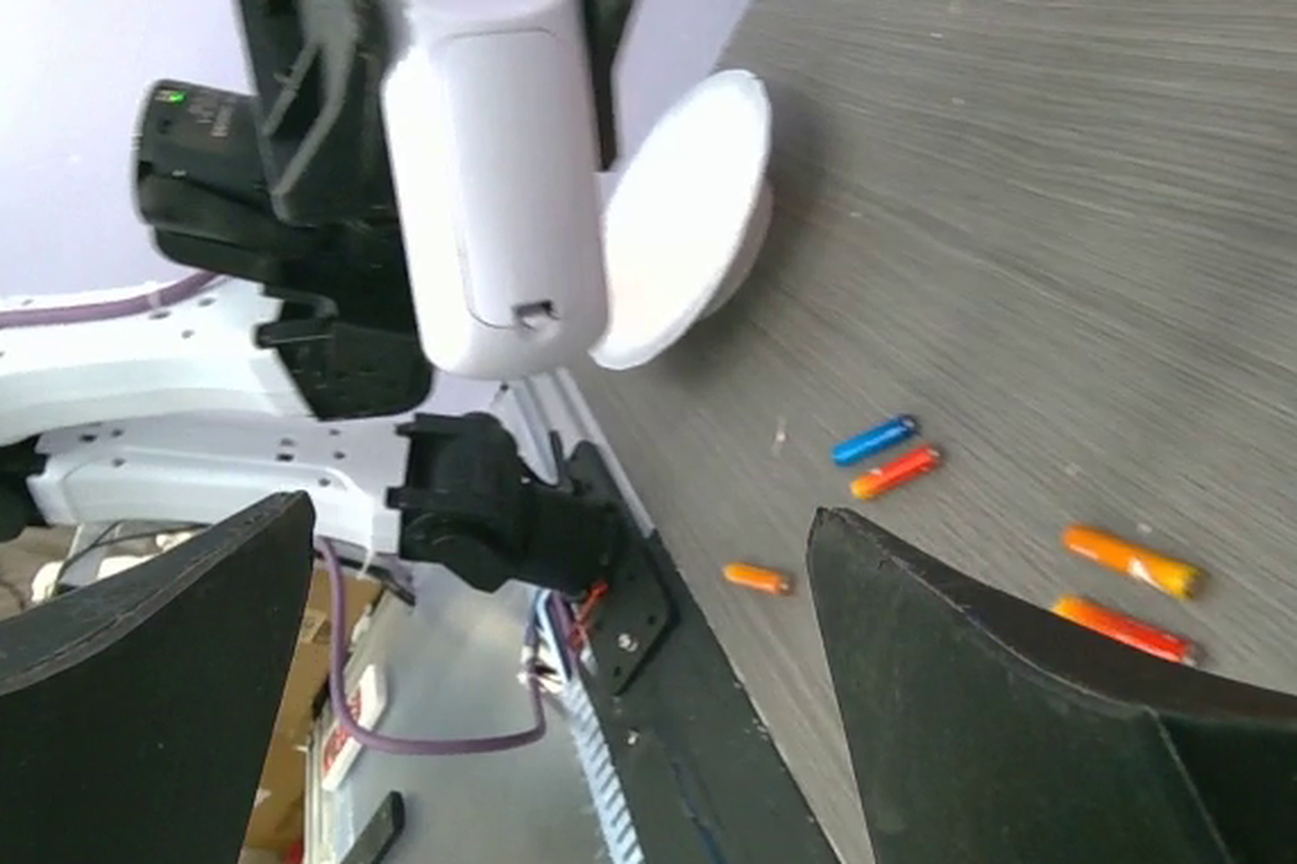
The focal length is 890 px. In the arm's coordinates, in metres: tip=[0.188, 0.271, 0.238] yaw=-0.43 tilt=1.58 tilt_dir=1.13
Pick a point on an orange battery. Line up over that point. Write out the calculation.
Orange battery: pixel (1153, 568)
Spot straight below the gripper: (1260, 765)
Gap right in the picture ≈ 0.001 m
Gap up in the picture ≈ 0.059 m
Picture right, in the arm's axes = (cos(yaw), sin(yaw)) = (cos(-0.43), sin(-0.43)) = (0.909, -0.417)
Picture up, in the arm's axes = (-sin(yaw), cos(yaw)) = (0.417, 0.909)
Move = gap right × picture right + gap up × picture up = 0.001 × (0.909, -0.417) + 0.059 × (0.417, 0.909) = (0.026, 0.053) m
Goal = tip + move = (0.188, 0.271) + (0.026, 0.053) = (0.214, 0.324) m
Distance to move = √(0.026² + 0.053²) = 0.059 m
Lined up before moving (within 0.02 m)? 0.059 ≥ 0.02, so no
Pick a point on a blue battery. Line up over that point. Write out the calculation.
Blue battery: pixel (892, 432)
Spot straight below the gripper: (1260, 765)
Gap right in the picture ≈ -0.073 m
Gap up in the picture ≈ 0.164 m
Picture right, in the arm's axes = (cos(yaw), sin(yaw)) = (cos(-0.43), sin(-0.43)) = (0.909, -0.417)
Picture up, in the arm's axes = (-sin(yaw), cos(yaw)) = (0.417, 0.909)
Move = gap right × picture right + gap up × picture up = -0.073 × (0.909, -0.417) + 0.164 × (0.417, 0.909) = (0.002, 0.180) m
Goal = tip + move = (0.188, 0.271) + (0.002, 0.180) = (0.190, 0.451) m
Distance to move = √(0.002² + 0.180²) = 0.180 m
Lined up before moving (within 0.02 m)? 0.180 ≥ 0.02, so no
